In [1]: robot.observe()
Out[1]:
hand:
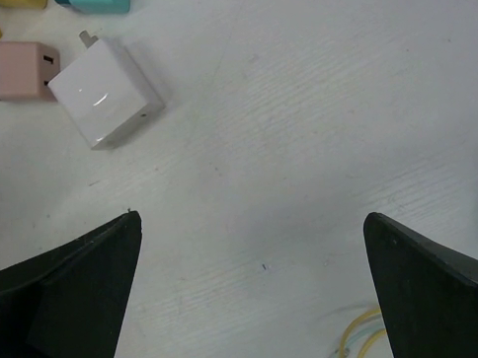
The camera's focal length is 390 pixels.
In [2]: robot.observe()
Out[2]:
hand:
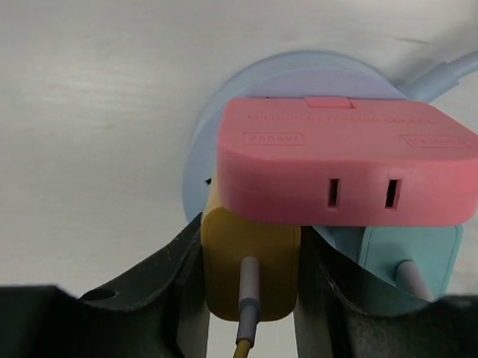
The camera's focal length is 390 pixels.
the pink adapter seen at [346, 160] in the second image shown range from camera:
0.084 meters
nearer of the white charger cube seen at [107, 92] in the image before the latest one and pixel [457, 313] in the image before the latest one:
pixel [457, 313] in the image before the latest one
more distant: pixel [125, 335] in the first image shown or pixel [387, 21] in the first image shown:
pixel [125, 335] in the first image shown
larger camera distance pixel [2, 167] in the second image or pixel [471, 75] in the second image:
pixel [2, 167] in the second image
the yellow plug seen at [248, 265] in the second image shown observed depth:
0.107 meters
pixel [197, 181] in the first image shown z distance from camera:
0.280 meters
